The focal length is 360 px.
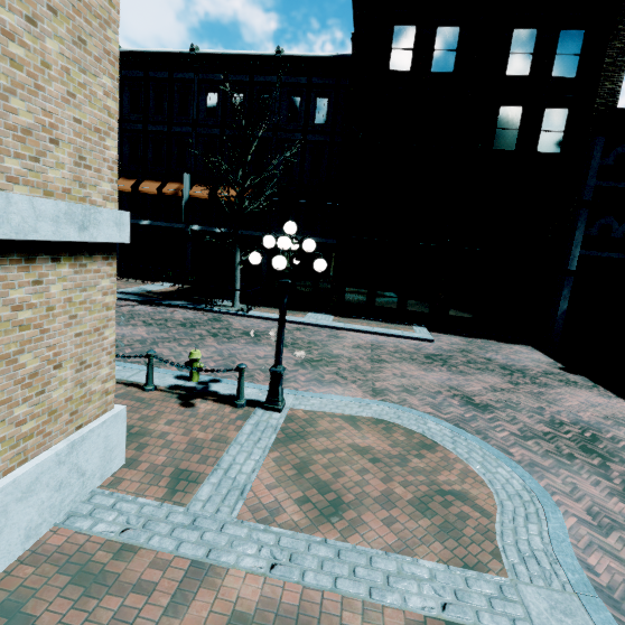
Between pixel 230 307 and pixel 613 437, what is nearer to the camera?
pixel 613 437

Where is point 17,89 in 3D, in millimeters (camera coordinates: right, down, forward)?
(-2552, -1932, 3034)

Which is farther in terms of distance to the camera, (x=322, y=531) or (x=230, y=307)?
(x=230, y=307)

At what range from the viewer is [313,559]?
12.9 feet

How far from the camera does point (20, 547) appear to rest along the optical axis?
3.62 meters

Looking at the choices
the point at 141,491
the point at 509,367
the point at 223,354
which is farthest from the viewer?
the point at 509,367

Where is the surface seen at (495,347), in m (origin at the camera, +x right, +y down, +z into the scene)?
(7.67, 1.47, 15.12)

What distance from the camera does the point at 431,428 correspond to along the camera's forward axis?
24.2 feet

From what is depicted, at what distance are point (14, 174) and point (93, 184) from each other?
94 centimetres

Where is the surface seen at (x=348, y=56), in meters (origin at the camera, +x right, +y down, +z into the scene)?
(1.94, -13.63, 18.82)

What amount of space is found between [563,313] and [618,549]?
13.2 meters

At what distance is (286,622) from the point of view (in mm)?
3289

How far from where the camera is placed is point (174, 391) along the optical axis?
761cm

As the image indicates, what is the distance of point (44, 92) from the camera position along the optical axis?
328 centimetres

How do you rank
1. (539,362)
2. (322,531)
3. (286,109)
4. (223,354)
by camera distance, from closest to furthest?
(322,531), (223,354), (539,362), (286,109)

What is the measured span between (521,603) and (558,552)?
1.08 meters

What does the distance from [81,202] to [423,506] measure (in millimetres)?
5690

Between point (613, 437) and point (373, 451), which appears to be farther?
point (613, 437)

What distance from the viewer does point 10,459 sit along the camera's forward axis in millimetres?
3486

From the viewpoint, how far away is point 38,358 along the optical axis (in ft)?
11.9

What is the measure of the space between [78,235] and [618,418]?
11917 mm

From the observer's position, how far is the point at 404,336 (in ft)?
49.0

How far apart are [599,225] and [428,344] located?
8778 mm
